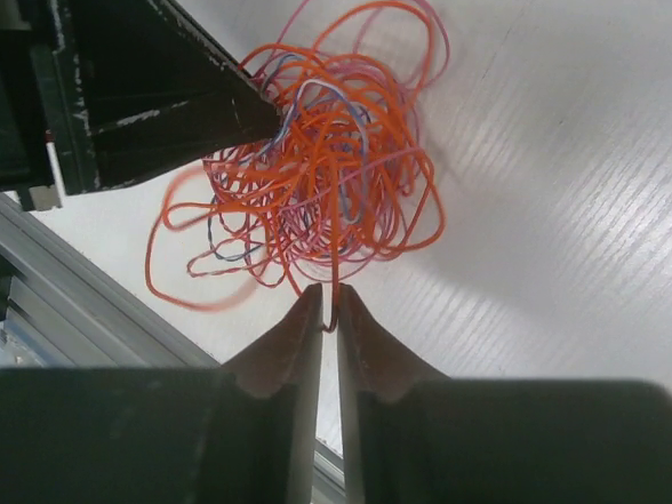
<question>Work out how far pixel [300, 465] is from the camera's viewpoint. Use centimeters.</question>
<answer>Around 7.3 centimeters.</answer>
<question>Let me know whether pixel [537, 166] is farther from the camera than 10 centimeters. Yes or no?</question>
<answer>Yes.</answer>
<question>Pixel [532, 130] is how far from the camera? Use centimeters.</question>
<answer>Roughly 17.3 centimeters.</answer>
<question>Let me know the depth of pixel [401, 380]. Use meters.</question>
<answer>That's 0.077 meters.</answer>
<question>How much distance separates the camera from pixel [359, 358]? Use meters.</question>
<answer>About 0.088 meters from the camera.</answer>
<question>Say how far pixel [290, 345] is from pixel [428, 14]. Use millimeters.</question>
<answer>~150 millimeters</answer>
